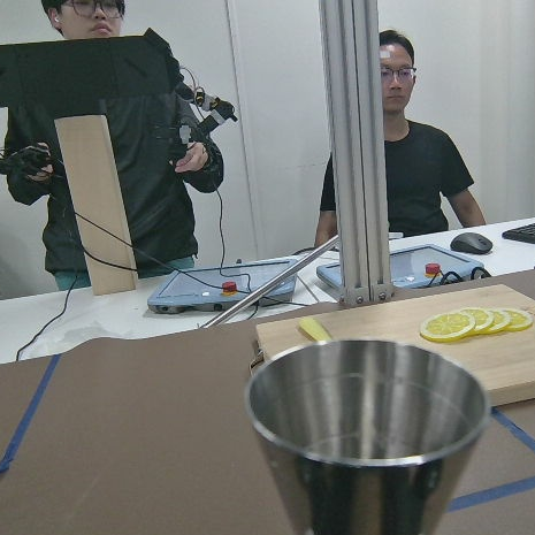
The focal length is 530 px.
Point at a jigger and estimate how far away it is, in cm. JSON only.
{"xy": [371, 425], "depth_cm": 16.1}
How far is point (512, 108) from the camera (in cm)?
256.6
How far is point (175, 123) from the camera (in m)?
1.548
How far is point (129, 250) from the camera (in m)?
1.247
